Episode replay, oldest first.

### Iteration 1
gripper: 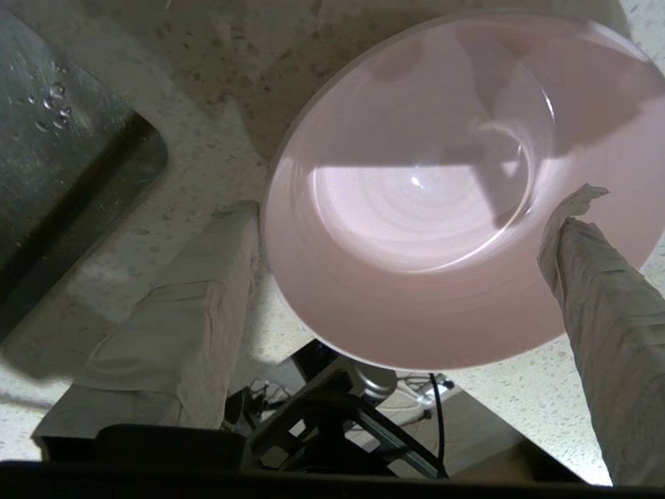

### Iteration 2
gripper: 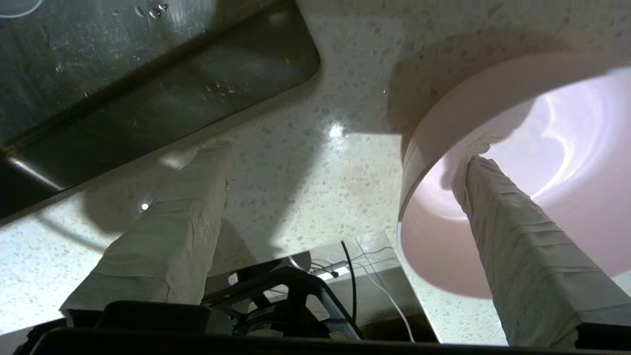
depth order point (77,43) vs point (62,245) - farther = point (77,43)
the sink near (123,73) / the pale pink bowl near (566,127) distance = 41.0 cm
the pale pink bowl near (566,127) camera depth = 14.6 cm
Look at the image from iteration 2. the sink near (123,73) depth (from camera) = 35.9 cm
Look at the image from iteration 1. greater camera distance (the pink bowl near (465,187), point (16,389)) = point (16,389)
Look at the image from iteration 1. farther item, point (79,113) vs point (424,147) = point (79,113)
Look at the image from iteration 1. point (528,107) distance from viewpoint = 14.7 cm
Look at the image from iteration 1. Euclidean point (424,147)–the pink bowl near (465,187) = 2.4 cm
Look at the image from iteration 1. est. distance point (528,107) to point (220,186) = 11.3 cm
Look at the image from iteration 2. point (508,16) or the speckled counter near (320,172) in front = point (508,16)
